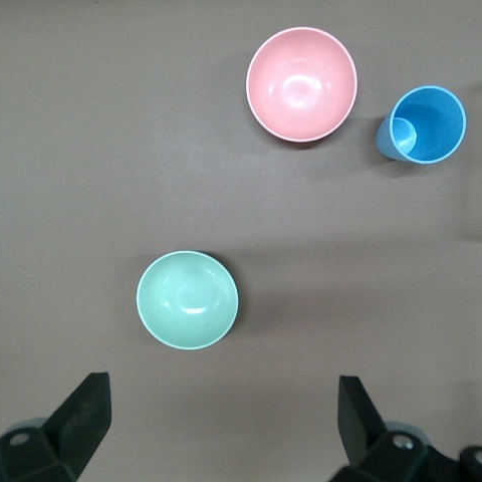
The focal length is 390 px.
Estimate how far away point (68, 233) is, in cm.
56.1
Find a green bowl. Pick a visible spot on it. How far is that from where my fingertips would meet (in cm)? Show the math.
Where the fingertips would meet: pixel (228, 384), depth ≈ 16.4 cm
Green bowl: pixel (187, 293), depth ≈ 56.4 cm
Forward = object depth − fingertip depth = 56.4 − 16.4 = 40.0 cm
Right of the fingertips ≈ -8.5 cm
Down from the fingertips ≈ 1.4 cm
Straight-line distance = √(forward² + right² + down²) = √(40.0² + (-8.5)² + 1.4²) = 40.9 cm
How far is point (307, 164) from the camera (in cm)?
53.8
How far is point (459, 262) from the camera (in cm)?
55.0
